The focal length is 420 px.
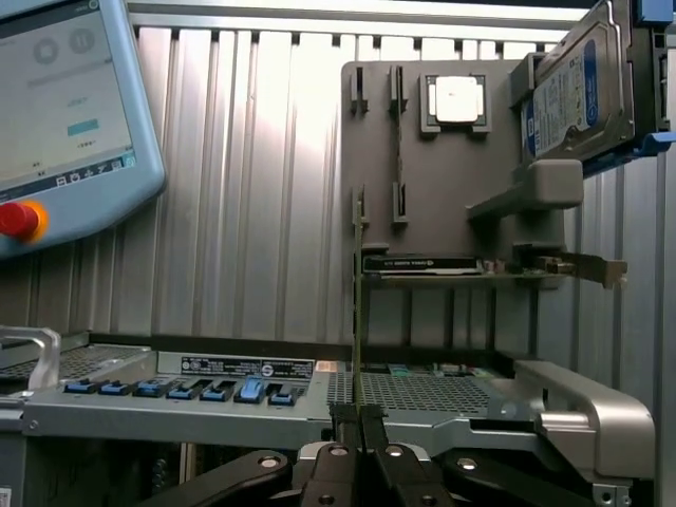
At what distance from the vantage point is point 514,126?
0.39 m

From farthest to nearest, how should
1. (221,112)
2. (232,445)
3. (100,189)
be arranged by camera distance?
(221,112) > (100,189) > (232,445)

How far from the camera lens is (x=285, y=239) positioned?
0.39 m

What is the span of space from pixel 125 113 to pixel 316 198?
0.18 metres

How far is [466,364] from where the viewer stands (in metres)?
0.37

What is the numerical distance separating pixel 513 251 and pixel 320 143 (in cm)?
20.9

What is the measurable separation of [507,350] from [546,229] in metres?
0.12

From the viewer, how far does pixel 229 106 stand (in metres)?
0.40

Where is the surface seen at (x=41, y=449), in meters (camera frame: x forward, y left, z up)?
(0.240, 0.172, -0.111)

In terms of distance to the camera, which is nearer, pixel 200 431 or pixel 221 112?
pixel 200 431

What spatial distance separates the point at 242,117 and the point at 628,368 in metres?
0.44

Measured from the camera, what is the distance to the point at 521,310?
390 millimetres

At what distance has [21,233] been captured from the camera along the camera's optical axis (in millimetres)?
341

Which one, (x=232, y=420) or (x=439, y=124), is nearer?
(x=232, y=420)

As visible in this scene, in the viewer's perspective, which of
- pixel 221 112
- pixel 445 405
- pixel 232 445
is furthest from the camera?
pixel 221 112

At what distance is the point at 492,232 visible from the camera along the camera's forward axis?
0.39 m

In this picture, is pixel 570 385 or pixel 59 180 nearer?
pixel 570 385

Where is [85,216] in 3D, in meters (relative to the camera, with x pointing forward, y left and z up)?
(0.354, 0.217, 0.036)

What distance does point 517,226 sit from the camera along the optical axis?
38.9cm

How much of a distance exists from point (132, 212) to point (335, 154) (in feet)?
0.63

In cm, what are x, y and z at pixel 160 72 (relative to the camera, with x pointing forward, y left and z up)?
(40.2, 17.3, 18.1)

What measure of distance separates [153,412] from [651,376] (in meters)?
0.43

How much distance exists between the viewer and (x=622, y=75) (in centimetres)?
25.1
